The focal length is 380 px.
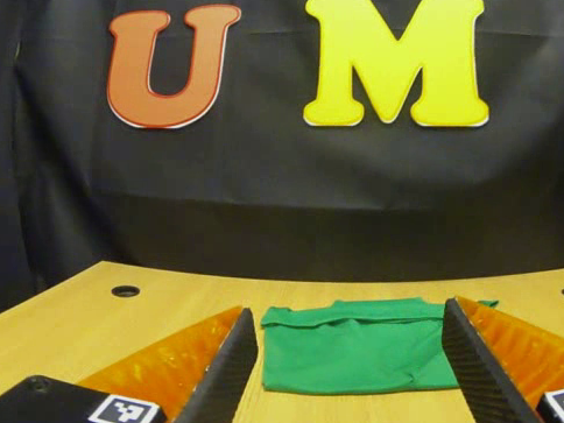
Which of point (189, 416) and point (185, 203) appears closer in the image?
point (189, 416)

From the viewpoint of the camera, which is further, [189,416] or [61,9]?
[61,9]

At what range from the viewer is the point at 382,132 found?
0.608 metres

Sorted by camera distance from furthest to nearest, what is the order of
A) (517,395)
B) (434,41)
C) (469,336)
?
(434,41) → (469,336) → (517,395)

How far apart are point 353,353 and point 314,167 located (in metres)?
0.358

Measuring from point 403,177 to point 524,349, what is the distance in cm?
55.1

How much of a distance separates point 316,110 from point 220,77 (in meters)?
0.198

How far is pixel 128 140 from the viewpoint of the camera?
68.9 cm

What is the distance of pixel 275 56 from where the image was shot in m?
0.628

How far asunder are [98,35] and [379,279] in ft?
2.683

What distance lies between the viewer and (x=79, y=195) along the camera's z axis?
0.727 meters

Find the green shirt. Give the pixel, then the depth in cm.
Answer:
(352, 349), 47.1 cm

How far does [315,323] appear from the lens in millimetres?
544

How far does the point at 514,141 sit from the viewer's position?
0.561 m

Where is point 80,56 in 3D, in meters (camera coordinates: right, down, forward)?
(-0.450, -0.352, 0.658)

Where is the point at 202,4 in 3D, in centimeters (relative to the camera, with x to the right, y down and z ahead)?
(-17.9, -46.5, 63.6)

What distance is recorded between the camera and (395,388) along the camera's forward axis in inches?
14.74

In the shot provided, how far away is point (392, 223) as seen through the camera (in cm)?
64.1
